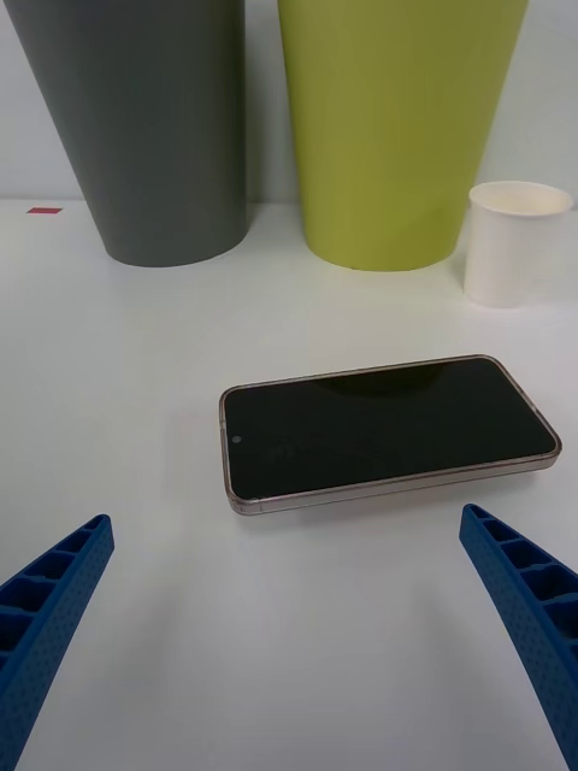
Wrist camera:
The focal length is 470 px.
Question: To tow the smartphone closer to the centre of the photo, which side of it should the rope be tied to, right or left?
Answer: Left

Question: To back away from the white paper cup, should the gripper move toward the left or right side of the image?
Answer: Left

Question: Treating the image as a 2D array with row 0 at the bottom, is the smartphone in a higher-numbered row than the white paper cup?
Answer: No

